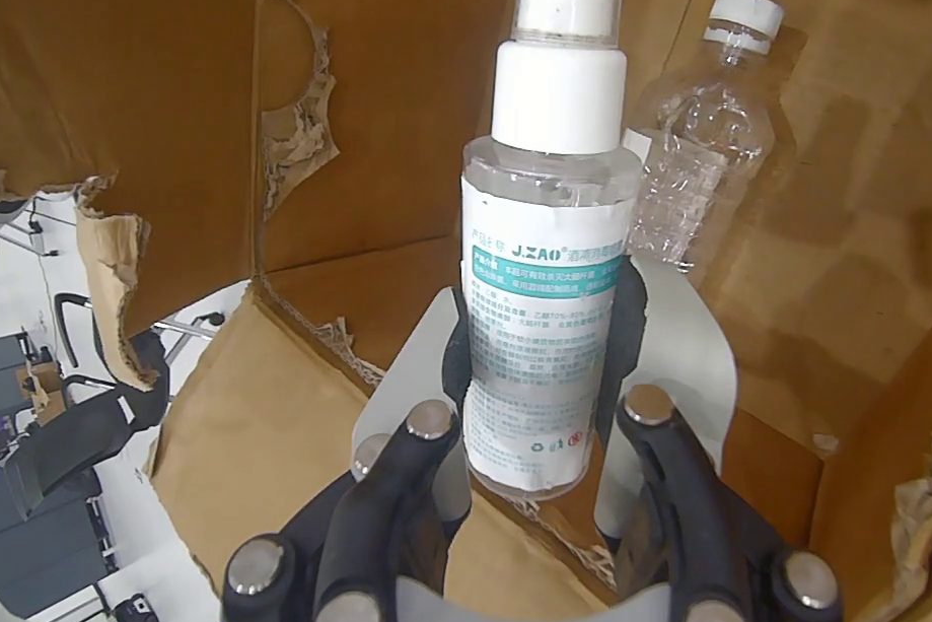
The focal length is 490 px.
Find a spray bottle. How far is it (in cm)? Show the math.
Location: (548, 211)
Opposite edges: (462, 164), (638, 194)
Apparent size = sqrt((638 - 462)**2 + (194 - 164)**2) = 179 px
Real size ~ 3.7 cm
Distance = focal length * real size / apparent size = 490 * 3.7 / 179 = 10.1 cm
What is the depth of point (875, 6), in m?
0.197
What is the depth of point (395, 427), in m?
0.091
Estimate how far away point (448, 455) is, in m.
0.084
